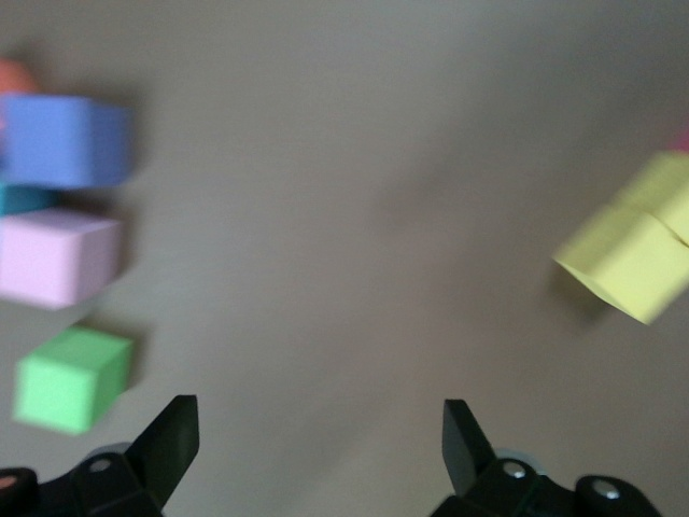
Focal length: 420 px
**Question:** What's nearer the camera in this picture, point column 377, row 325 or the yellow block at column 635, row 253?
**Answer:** yellow block at column 635, row 253

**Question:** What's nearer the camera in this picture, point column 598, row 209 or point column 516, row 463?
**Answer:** point column 516, row 463

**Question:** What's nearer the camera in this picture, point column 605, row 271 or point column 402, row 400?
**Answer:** point column 605, row 271

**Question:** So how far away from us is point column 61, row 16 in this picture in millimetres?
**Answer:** 328

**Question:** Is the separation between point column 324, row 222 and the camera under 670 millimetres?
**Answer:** yes

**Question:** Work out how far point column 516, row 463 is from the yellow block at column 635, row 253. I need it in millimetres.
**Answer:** 285

